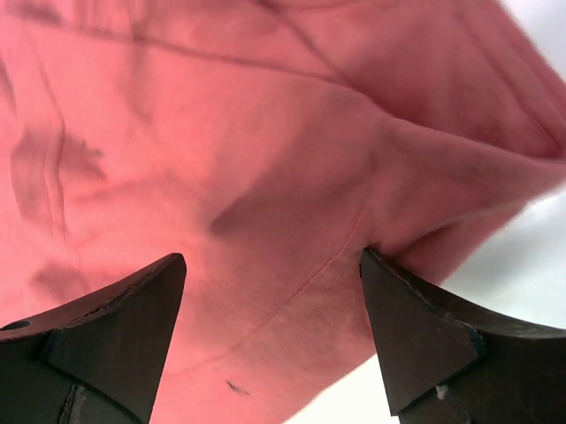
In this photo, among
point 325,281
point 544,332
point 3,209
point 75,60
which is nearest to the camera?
point 544,332

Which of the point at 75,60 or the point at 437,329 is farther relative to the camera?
the point at 75,60

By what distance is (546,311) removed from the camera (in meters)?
0.13

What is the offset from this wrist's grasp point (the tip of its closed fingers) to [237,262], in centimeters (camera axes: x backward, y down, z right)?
(-1.8, 0.4, -1.7)

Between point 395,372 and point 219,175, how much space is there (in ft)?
0.35

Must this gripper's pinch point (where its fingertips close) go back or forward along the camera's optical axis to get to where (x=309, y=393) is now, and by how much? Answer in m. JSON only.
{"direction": "forward", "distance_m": 0.026}

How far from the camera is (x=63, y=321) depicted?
78 mm

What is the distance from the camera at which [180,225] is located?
17.4cm

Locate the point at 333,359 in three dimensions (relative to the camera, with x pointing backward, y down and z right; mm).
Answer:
(-163, 68, 23)

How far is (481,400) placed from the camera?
0.206 feet

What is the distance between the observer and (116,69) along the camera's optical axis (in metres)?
0.17

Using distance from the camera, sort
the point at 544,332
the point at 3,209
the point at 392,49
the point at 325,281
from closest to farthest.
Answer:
the point at 544,332, the point at 392,49, the point at 325,281, the point at 3,209

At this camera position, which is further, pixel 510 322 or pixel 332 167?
pixel 332 167

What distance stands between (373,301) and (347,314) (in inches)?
1.01

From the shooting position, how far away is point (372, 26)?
127 millimetres

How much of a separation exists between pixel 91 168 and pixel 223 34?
0.10m

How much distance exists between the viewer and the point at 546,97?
113mm

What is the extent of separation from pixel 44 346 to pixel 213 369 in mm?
139

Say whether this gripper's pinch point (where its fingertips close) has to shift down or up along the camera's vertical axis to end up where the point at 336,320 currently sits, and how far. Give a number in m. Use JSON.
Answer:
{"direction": "down", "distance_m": 0.028}

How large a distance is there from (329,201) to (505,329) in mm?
86

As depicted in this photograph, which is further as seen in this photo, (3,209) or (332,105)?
(3,209)

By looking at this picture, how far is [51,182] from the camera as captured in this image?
0.20 meters

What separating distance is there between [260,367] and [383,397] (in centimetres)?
6.2

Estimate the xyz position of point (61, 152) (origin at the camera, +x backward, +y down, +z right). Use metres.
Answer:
(-0.197, -0.035, -0.127)

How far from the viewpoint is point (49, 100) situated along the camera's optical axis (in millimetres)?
192

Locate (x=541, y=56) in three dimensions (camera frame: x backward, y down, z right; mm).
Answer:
(-112, -51, 83)

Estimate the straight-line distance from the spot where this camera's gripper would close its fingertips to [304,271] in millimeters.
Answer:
17
